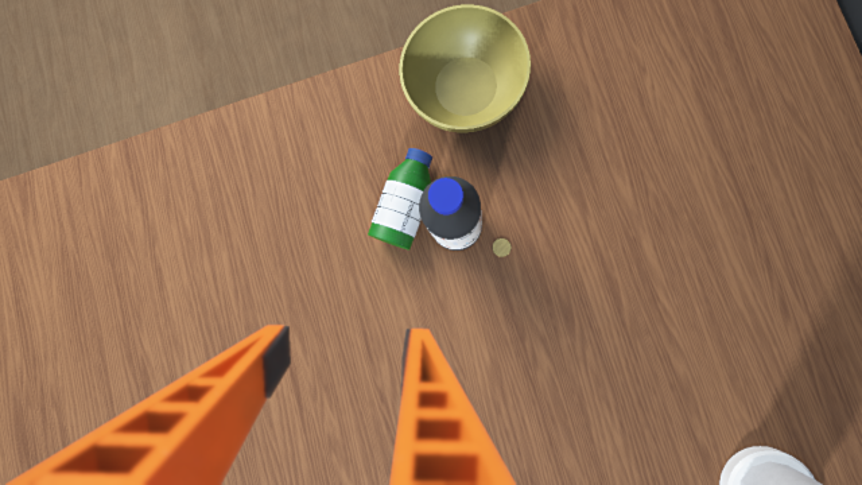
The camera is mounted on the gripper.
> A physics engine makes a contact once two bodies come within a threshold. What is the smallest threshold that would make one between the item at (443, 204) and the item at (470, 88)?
6.8 cm
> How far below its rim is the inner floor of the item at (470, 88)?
5.3 cm
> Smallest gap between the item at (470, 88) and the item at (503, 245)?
12.7 cm
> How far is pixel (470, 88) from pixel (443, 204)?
24.1 cm
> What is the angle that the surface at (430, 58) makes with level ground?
45 degrees
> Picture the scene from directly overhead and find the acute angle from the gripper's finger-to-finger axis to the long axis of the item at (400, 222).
72 degrees
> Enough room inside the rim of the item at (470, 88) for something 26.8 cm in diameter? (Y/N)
N
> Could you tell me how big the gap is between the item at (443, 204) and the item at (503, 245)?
1.8 cm
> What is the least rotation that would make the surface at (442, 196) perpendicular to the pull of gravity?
0 degrees
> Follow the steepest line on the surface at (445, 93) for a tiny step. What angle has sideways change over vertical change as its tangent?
89 degrees
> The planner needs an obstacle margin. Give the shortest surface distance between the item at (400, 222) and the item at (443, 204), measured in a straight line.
0.9 cm
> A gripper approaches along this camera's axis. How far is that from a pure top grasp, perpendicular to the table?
9 degrees
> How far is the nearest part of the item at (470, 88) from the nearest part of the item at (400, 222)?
3.1 cm
